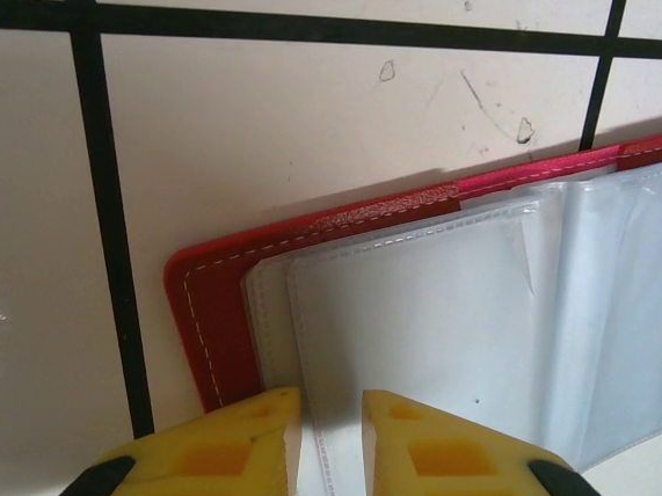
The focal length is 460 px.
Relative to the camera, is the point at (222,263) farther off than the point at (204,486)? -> yes
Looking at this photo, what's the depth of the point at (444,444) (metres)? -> 0.070m
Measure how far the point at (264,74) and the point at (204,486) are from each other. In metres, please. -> 0.061m
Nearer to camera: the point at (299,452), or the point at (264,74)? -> the point at (264,74)
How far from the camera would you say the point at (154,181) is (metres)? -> 0.074m
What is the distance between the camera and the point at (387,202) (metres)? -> 0.088m
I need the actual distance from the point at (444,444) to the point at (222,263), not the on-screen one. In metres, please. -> 0.047m
